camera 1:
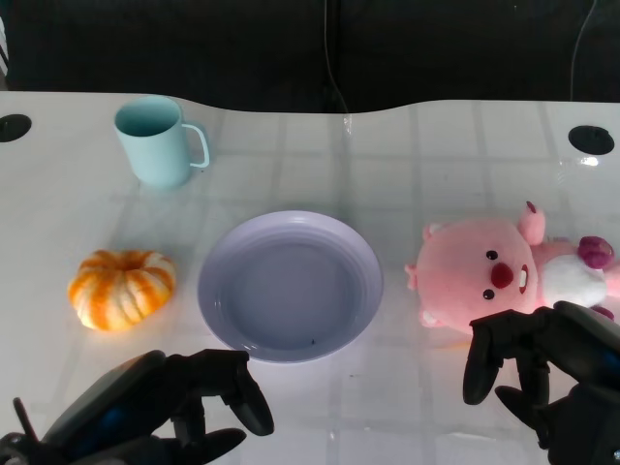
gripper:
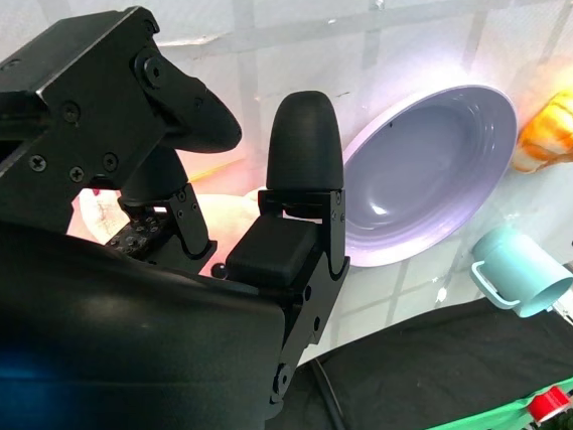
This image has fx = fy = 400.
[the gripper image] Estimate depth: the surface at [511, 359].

871 millimetres

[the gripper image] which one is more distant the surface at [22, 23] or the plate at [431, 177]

the plate at [431, 177]

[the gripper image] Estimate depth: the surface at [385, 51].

280 millimetres

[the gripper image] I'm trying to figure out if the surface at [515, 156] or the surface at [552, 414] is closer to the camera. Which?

the surface at [515, 156]

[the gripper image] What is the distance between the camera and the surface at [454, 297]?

606 millimetres

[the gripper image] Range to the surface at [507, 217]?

499 millimetres

